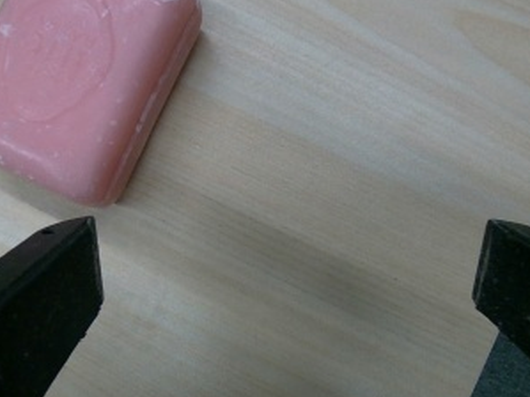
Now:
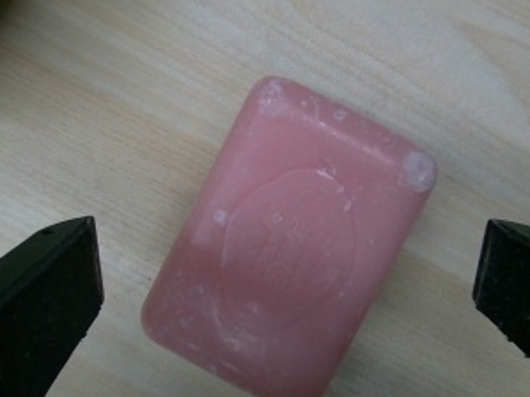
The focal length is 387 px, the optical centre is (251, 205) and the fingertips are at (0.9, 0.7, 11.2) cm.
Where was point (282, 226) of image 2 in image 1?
[52, 32]
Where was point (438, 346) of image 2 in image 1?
[238, 177]
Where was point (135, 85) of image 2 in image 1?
out of view
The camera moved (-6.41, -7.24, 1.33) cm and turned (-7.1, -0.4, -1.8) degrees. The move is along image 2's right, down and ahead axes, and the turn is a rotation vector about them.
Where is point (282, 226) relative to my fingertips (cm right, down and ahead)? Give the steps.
Match in image 1: (52, 32)
Lens distortion: small
Without the rotation = (52, 32) rotated by (7.1, 0.4, 1.8) degrees = (49, -35)
Shift in y = -35 - 226 = -261 px
Pixels from centre = -35 - 205 = -240 px
Depth = (focal length · move down - pixels from centre · move ahead) / shift = (387 · (-7.24) - (-240) · 1.33) / (-261) = (-2801.88 - (-319.2)) / (-261) = -2482.68 / (-261) = 9.5 cm
Right of the camera = (x - centre x) · depth / focal length = (282 - 251) · 9.5 / 387 = 0.8 cm
Down from the camera = (y - centre y) · depth / focal length = (226 - 205) · 9.5 / 387 = 0.5 cm
Offset = (right, down, depth) - fingertips = (0.8, 0.5, 9.5) - (0.9, 0.7, 11.2) = (-0.1, -0.2, -1.7) cm
Between the fingers? yes
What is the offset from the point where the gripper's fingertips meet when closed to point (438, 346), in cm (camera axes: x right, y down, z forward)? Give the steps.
Match in image 1: (238, 177)
Lens distortion: small
Without the rotation = (238, 177) rotated by (7.1, 0.4, 1.8) degrees = (242, 128)
Shift in y = 128 - 346 = -218 px
Pixels from centre = 128 - 205 = -77 px
Depth = (focal length · move down - pixels from centre · move ahead) / shift = (387 · (-7.24) - (-77) · 1.33) / (-218) = (-2801.88 - (-102.41)) / (-218) = -2699.47 / (-218) = 12.4 cm
Right of the camera = (x - centre x) · depth / focal length = (438 - 251) · 12.4 / 387 = 6.0 cm
Down from the camera = (y - centre y) · depth / focal length = (346 - 205) · 12.4 / 387 = 4.5 cm
Offset = (right, down, depth) - fingertips = (6.0, 4.5, 12.4) - (0.9, 0.7, 11.2) = (5.1, 3.8, 1.2) cm
Between the fingers? no
